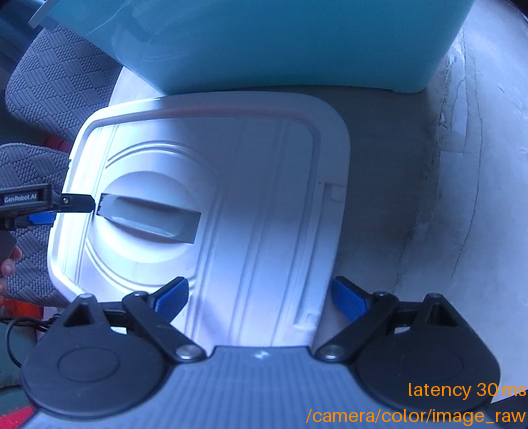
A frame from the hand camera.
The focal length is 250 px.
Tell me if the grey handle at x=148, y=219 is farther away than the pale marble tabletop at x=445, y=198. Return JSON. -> {"answer": true}
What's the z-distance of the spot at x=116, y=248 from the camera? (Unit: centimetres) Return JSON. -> {"answer_cm": 18.4}
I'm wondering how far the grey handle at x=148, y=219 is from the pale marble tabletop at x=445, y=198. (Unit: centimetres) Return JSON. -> {"answer_cm": 22.4}
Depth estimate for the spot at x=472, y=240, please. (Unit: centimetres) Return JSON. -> {"answer_cm": 13.5}
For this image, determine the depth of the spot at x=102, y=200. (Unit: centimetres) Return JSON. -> {"answer_cm": 19.6}
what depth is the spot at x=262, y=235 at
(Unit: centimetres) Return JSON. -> {"answer_cm": 15.2}
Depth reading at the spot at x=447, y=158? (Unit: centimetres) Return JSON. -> {"answer_cm": 14.8}
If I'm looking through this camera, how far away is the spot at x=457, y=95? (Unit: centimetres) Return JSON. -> {"answer_cm": 15.3}
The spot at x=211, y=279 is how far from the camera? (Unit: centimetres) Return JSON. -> {"answer_cm": 15.5}
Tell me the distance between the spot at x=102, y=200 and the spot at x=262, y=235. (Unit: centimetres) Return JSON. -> {"answer_cm": 16.0}
